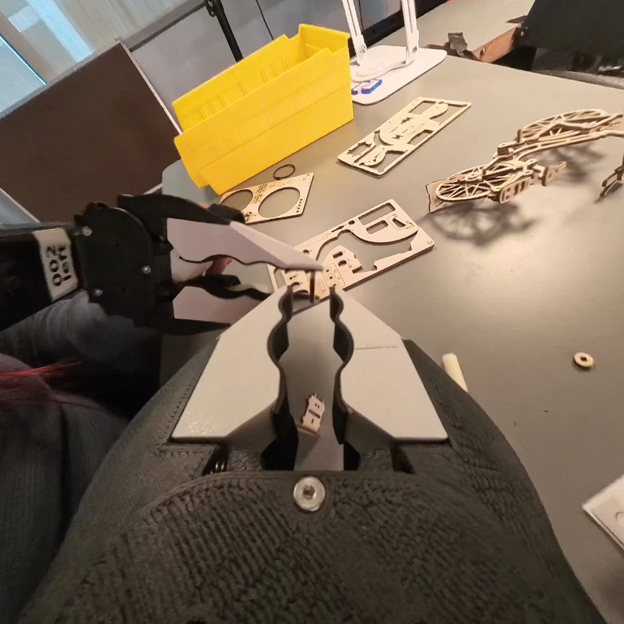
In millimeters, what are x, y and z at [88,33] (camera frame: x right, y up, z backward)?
(-1568, 1958, -1839)

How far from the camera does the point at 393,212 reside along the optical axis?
29.1 centimetres

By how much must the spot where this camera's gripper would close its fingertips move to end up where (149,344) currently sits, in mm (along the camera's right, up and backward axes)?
(-193, -52, -159)

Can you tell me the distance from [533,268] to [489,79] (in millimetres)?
339

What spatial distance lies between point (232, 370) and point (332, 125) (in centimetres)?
48.3

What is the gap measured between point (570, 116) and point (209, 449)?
16.70 inches

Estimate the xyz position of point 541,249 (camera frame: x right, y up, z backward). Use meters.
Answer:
(0.190, 0.052, -0.217)

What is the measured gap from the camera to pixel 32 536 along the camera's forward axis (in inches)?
6.85

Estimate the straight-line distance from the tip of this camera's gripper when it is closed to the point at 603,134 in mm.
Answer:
286

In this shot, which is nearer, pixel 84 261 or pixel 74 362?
pixel 84 261

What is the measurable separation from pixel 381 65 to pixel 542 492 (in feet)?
2.19

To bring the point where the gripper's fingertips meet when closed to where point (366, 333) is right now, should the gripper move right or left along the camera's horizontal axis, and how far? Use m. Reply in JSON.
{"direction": "right", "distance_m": 0.021}

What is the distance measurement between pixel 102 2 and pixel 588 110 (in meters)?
2.94

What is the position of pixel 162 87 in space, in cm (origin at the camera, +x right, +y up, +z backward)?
(-120.8, 181.2, -211.4)

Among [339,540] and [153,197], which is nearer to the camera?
[339,540]

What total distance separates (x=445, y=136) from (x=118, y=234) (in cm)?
38.2

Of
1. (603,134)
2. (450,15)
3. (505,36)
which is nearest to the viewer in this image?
(603,134)

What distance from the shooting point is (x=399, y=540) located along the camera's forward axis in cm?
4.4

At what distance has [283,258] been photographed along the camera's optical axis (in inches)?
6.51

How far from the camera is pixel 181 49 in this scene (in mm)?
1995

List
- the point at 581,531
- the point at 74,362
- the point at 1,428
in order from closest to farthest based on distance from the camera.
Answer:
1. the point at 581,531
2. the point at 1,428
3. the point at 74,362

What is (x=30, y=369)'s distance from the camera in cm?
24.6

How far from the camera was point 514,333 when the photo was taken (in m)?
0.19

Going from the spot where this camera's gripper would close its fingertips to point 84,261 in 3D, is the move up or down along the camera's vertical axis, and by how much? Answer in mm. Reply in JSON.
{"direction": "up", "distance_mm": 20}

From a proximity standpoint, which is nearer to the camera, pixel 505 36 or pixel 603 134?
pixel 603 134

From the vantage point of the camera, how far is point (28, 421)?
0.701 ft

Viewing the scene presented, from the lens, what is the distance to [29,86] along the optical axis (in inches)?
76.78
